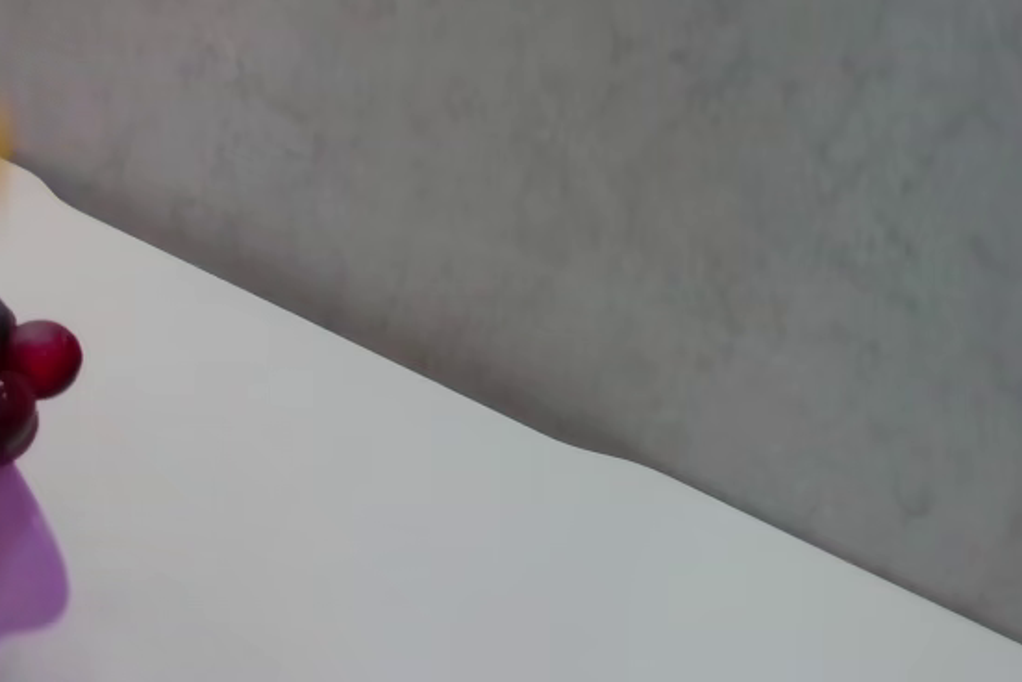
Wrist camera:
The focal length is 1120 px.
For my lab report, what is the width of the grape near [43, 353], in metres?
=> 0.017 m.
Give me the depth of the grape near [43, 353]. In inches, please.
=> 9.5 in.
